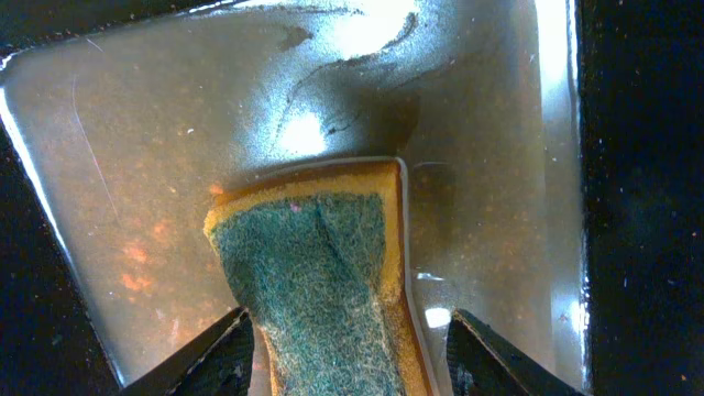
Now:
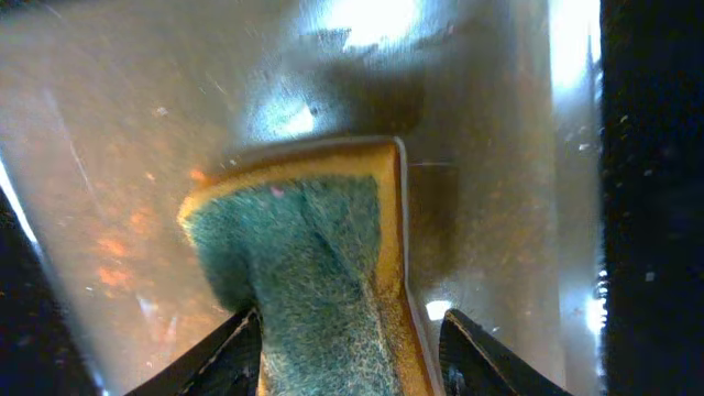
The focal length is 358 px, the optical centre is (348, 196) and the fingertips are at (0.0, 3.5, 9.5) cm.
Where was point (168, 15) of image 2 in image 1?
[194, 46]
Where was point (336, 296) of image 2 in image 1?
[344, 300]
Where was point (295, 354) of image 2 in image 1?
[308, 353]
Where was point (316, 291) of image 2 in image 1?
[328, 296]
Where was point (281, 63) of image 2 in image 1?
[300, 89]
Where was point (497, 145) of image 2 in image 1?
[490, 163]
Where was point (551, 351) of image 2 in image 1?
[544, 352]
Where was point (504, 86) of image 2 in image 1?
[497, 111]
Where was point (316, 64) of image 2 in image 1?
[333, 90]
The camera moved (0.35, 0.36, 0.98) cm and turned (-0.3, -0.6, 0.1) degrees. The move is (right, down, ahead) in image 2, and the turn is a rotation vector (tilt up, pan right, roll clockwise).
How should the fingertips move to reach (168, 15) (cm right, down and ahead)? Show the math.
Same point in image 1: (194, 46)
Lens distortion: small
Without the rotation = (194, 46) rotated by (0.3, 0.6, -0.1) degrees = (198, 45)
Disparity in x = 198 - 168 = 30 px
Pixels from centre = 198 - 348 = -150 px
Depth = (focal length * move right - pixels from centre * move ahead) / disparity = (358 * 0.35 - (-150) * 0.98) / 30 = (125.3 - (-147)) / 30 = 272.3 / 30 = 9.1 cm
Right of the camera = (x - centre x) * depth / focal length = (168 - 348) * 9.1 / 358 = -4.6 cm
Down from the camera = (y - centre y) * depth / focal length = (15 - 196) * 9.1 / 358 = -4.6 cm
From the fingertips = (right, down, depth) - fingertips = (-4.6, -4.6, 9.1) - (0.0, 3.5, 9.5) = (-4.6, -8.1, -0.4) cm
Would closing now pinch that exact spot? no
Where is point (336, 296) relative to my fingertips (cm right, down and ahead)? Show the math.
Same point in image 1: (344, 300)
Lens distortion: small
Without the rotation = (344, 300) rotated by (0.3, 0.6, -0.1) degrees = (348, 298)
Disparity in x = 348 - 336 = 12 px
Pixels from centre = 348 - 348 = 0 px
Depth = (focal length * move right - pixels from centre * move ahead) / disparity = (358 * 0.35 - 0 * 0.98) / 12 = (125.3 - 0) / 12 = 125.3 / 12 = 10.4 cm
Right of the camera = (x - centre x) * depth / focal length = (336 - 348) * 10.4 / 358 = -0.3 cm
Down from the camera = (y - centre y) * depth / focal length = (296 - 196) * 10.4 / 358 = 2.9 cm
From the fingertips = (right, down, depth) - fingertips = (-0.3, 2.9, 10.4) - (0.0, 3.5, 9.5) = (-0.3, -0.6, 0.9) cm
Would closing now pinch that exact spot? maybe
